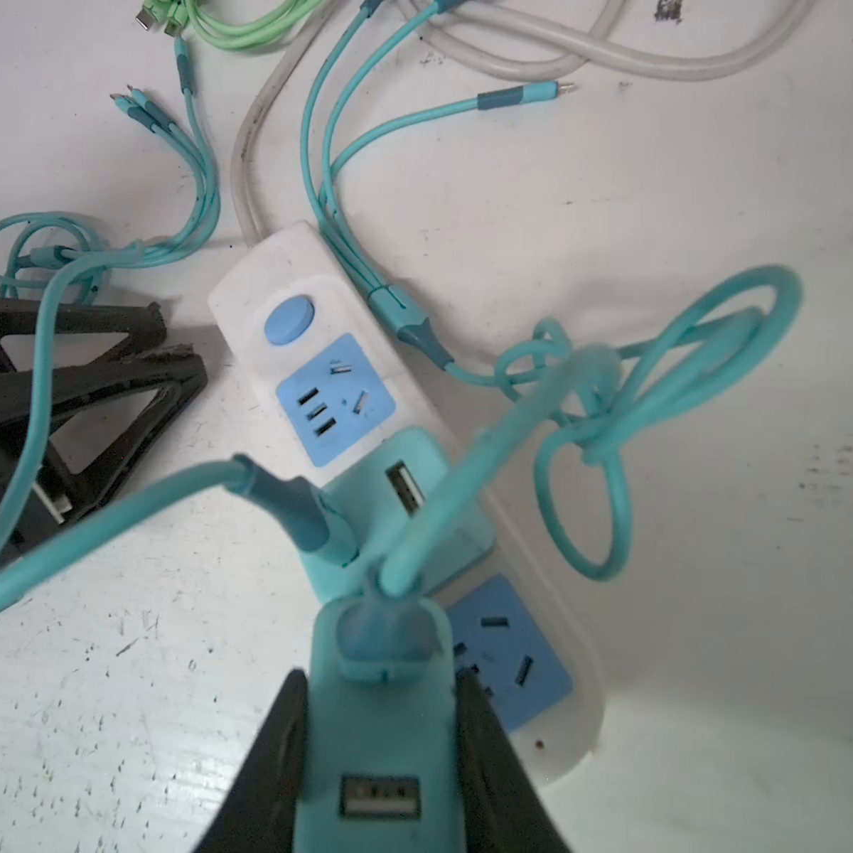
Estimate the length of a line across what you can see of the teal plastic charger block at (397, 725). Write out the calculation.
Real size ≈ 2.2 cm
Edge pixels: (308, 725), (455, 725)
Size in pixels = 455 - 308 = 147 px
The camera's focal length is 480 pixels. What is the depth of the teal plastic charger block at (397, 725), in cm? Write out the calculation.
Distance from the camera = focal length * real size / size in pixels = 480 * 2.2 / 147 = 7.2 cm
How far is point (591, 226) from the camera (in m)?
0.184
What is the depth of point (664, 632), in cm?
15.0
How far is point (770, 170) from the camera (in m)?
0.172
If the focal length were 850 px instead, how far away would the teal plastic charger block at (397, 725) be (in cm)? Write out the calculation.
Distance from the camera = focal length * real size / size in pixels = 850 * 2.2 / 147 = 12.7 cm
